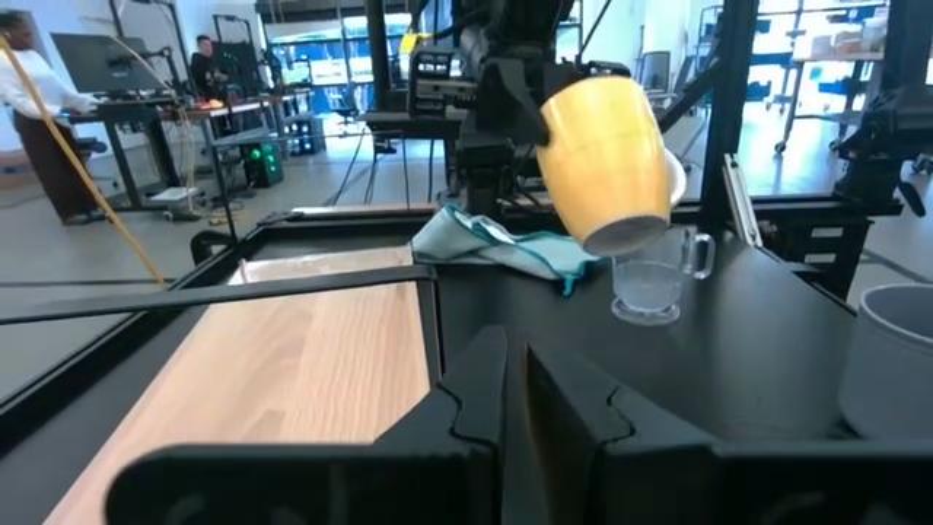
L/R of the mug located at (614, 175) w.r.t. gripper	Right
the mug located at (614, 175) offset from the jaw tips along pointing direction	0.205 m
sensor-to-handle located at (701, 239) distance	0.444 m
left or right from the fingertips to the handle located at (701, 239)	Right
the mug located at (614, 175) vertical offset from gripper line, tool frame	Up 0.008 m
